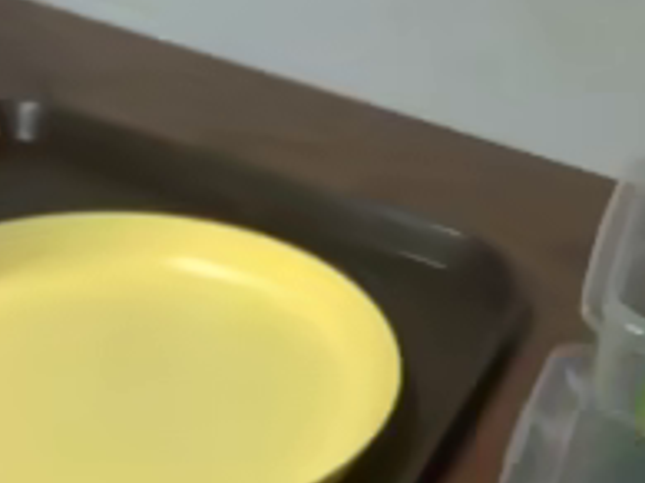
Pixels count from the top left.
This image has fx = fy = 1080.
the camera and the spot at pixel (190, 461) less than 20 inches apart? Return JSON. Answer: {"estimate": true}
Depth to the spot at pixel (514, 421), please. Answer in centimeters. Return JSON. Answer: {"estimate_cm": 39.5}
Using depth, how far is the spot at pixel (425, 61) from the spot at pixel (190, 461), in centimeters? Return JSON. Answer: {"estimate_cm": 34.4}
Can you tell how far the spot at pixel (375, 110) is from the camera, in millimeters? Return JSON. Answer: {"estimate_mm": 658}
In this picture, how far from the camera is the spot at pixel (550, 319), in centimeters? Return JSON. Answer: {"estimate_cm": 46.6}
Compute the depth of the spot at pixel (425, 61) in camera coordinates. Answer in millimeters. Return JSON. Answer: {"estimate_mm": 640}
